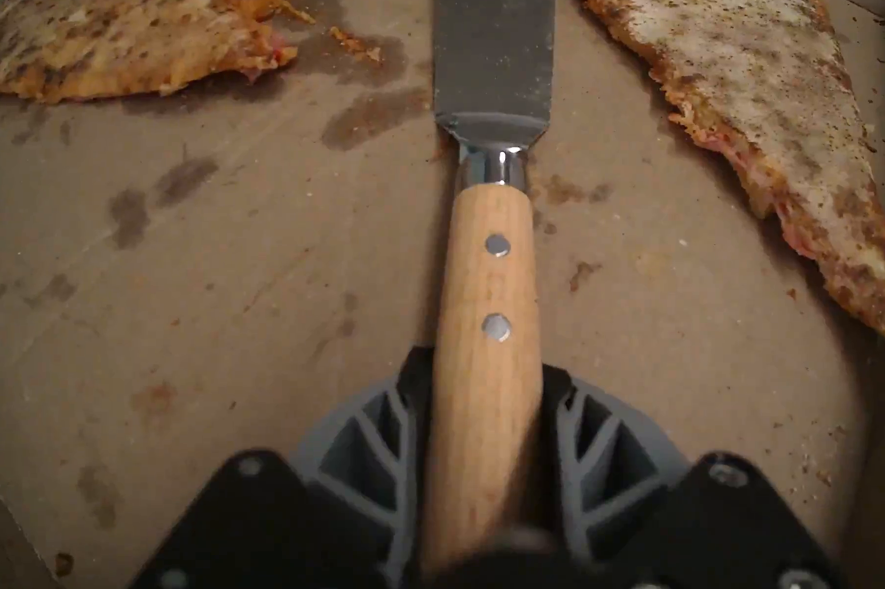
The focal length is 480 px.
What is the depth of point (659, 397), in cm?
11.3
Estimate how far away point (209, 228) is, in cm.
13.2
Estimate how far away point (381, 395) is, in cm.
10.0
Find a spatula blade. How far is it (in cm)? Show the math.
Pixel: (493, 37)
Opposite edges: (434, 26), (554, 32)
Span in pixels = sqrt((554 - 434)^2 + (32 - 26)^2) = 120 px
Actual span: about 4.2 cm
Depth = focal length * actual span / span in pixels = 480 * 4.2 / 120 = 16.8 cm
